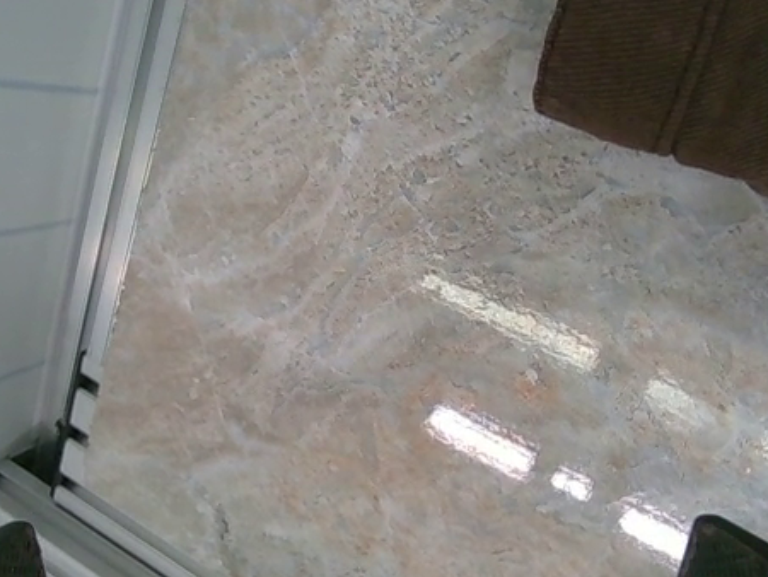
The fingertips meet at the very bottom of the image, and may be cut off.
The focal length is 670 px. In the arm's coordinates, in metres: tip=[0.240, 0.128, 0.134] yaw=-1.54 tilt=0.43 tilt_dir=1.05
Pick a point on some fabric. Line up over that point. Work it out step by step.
Fabric: at (722, 40)
Going straight down, the gripper lands at: (508, 336)
Error right in the image ≈ 0.047 m
Error up in the image ≈ 0.080 m
Image right, in the arm's axes = (cos(yaw), sin(yaw)) = (cos(-1.54), sin(-1.54)) = (0.031, -1.000)
Image up, in the arm's axes = (-sin(yaw), cos(yaw)) = (1.000, 0.031)
Move = error right × image right + error up × image up = 0.047 × (0.031, -1.000) + 0.080 × (1.000, 0.031) = (0.081, -0.045) m
Goal = tip + move = (0.240, 0.128) + (0.081, -0.045) = (0.321, 0.083) m
Length of the move = √(0.081² + (-0.045)²) = 0.093 m
Lined up before moving (within 0.02 m)? 0.093 ≥ 0.02, so no
